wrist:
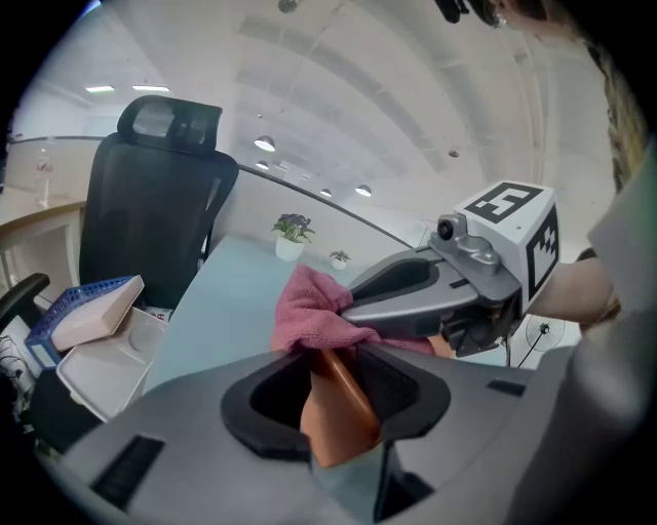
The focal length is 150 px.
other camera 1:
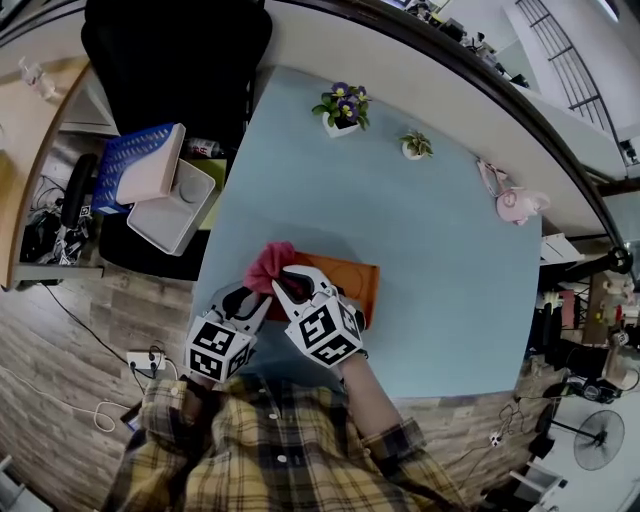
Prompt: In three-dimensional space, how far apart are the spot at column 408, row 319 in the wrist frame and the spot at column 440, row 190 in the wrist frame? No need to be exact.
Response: 16 ft

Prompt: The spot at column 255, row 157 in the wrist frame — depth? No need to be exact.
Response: 14 ft

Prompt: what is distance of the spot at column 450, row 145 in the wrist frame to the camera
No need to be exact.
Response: 8 ft

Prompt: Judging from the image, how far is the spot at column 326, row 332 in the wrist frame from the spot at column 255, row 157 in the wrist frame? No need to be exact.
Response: 20 ft

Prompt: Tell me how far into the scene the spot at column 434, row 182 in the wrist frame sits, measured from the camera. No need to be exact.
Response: 11 ft

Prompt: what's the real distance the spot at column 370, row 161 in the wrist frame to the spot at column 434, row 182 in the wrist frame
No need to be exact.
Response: 6 ft

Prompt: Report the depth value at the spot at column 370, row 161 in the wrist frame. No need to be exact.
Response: 13 ft

